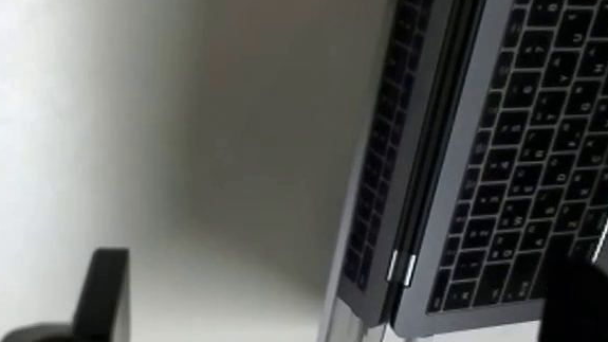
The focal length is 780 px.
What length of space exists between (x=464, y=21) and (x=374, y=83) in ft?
0.152

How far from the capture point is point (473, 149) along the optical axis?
39.0 cm

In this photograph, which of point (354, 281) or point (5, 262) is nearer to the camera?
point (5, 262)

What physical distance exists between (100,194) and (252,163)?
70 mm

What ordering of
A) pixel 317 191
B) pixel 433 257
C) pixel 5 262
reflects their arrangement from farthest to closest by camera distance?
pixel 433 257 > pixel 317 191 > pixel 5 262

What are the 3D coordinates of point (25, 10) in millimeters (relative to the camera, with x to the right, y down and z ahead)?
(-105, -61, 283)

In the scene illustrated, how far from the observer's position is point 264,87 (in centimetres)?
34.0

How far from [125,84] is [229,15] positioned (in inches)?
2.02

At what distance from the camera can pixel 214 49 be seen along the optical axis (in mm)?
322

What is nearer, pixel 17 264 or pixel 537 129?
pixel 17 264

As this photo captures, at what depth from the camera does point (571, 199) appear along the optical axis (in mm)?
434

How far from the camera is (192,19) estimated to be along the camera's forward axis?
12.29 inches

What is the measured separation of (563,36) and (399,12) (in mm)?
81

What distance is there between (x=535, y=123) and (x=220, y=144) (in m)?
0.159

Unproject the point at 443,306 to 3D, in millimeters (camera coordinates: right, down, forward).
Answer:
(74, 74, 433)

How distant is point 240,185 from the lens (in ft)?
1.169

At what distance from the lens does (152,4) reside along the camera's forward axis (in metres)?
0.303

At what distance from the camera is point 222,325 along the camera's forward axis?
1.264 feet

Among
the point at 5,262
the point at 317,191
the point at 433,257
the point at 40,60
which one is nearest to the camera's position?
the point at 40,60

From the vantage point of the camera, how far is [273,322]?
39.9 centimetres

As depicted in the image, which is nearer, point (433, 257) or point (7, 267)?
point (7, 267)

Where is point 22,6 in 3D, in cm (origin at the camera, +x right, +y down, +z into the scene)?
(-10.5, -6.2, 28.2)

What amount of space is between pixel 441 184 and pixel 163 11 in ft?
0.544
